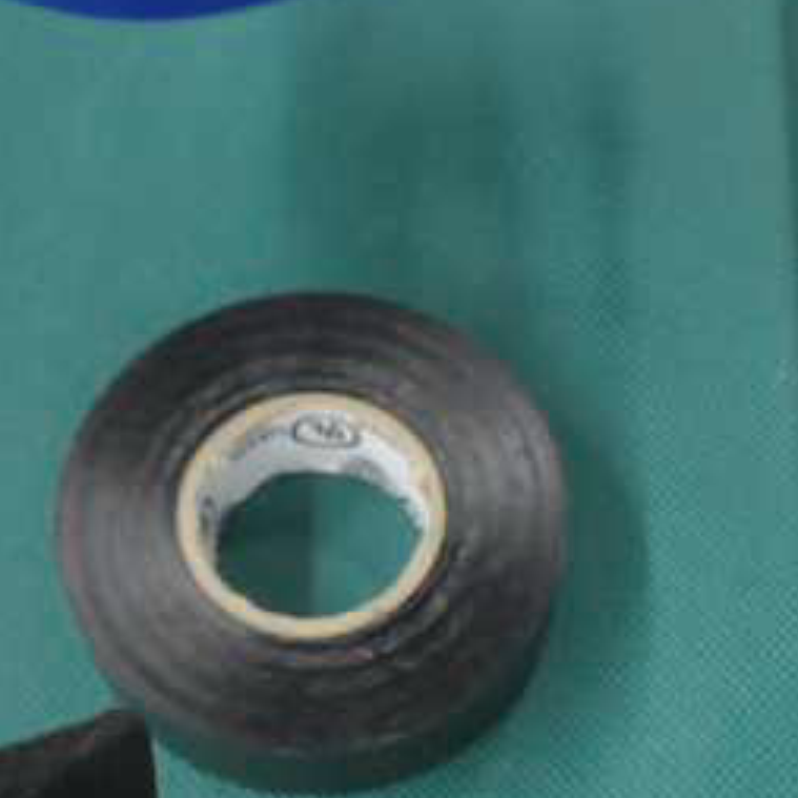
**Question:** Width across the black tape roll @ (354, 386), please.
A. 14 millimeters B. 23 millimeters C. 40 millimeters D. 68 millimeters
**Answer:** D

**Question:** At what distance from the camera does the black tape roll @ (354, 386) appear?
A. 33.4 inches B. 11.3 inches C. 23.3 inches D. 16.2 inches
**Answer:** B

